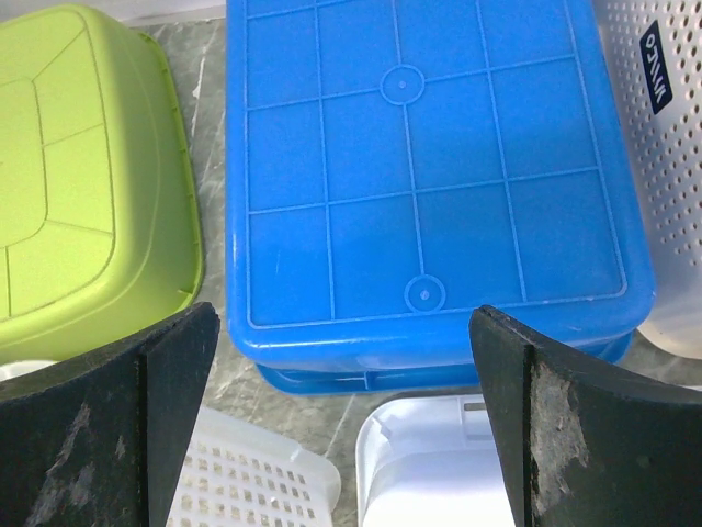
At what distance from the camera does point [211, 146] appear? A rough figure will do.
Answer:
Estimated at 44 cm.
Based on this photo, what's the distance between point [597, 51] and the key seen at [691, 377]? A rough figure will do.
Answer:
I don't see the key anywhere in the frame.
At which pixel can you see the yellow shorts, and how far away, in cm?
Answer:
No yellow shorts in view, so I can't say.
